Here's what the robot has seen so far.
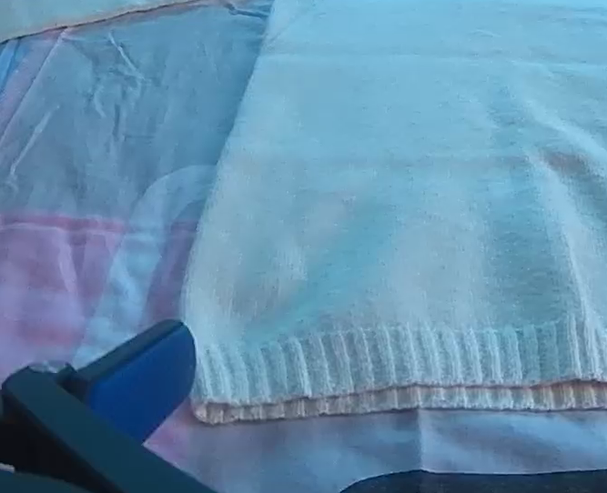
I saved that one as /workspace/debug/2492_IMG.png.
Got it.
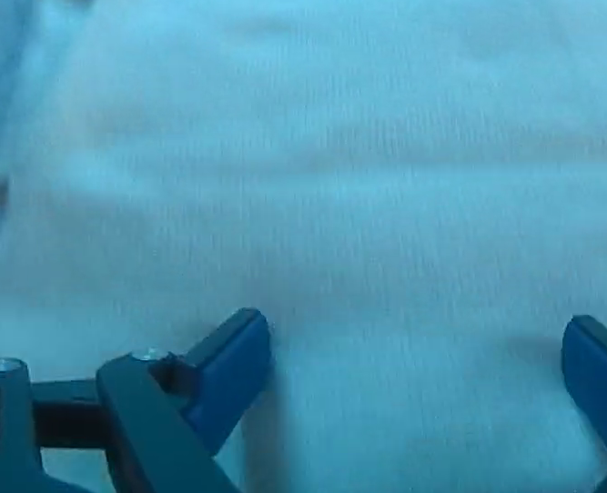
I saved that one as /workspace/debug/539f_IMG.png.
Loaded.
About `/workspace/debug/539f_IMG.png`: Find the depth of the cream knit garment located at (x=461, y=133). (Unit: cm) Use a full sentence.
Looking through the camera, the cream knit garment located at (x=461, y=133) is about 21.3 cm away.

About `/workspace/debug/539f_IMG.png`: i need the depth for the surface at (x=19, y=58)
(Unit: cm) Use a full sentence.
Seen from the camera, the surface at (x=19, y=58) lies at a depth of 26.5 cm.

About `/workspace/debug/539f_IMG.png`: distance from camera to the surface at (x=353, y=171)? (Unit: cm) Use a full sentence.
The camera is separated from the surface at (x=353, y=171) by 20.5 cm.

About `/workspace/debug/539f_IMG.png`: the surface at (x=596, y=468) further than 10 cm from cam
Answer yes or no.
Yes

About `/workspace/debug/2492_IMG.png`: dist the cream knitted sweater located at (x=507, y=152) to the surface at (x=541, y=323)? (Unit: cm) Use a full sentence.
The distance from the cream knitted sweater located at (x=507, y=152) to the surface at (x=541, y=323) is 12.4 cm.

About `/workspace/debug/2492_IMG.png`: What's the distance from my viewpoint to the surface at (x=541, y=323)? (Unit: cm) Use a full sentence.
The surface at (x=541, y=323) is at a depth of 28.1 cm.

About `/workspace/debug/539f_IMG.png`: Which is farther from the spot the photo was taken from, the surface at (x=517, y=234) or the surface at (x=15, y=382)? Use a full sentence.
Of the surface at (x=517, y=234) and the surface at (x=15, y=382), the one farther from the camera is the surface at (x=517, y=234).

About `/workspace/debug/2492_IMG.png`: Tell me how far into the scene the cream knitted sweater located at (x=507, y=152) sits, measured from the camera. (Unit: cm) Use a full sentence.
The camera sees the cream knitted sweater located at (x=507, y=152) at a depth of 36.8 cm.

